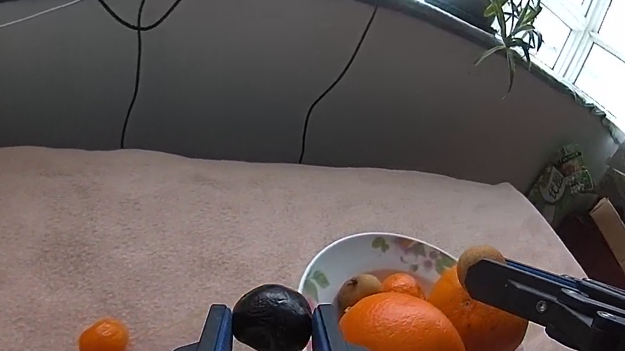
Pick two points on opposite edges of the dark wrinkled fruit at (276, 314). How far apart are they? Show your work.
Physical span: about 2.4 cm
Edge pixels: (255, 349), (293, 289)
Span in pixels = sqrt((293 - 255)^2 + (349 - 289)^2) = 71 px
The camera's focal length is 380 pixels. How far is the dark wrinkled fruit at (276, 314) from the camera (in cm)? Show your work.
Depth = focal length * physical span / span in pixels = 380 * 2.4 / 71 = 12.8 cm
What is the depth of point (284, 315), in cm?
11.8
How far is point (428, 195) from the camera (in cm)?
40.0
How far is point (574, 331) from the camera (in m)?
0.097
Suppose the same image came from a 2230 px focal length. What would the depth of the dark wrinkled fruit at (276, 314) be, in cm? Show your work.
Depth = focal length * physical span / span in pixels = 2230 * 2.4 / 71 = 75.4 cm
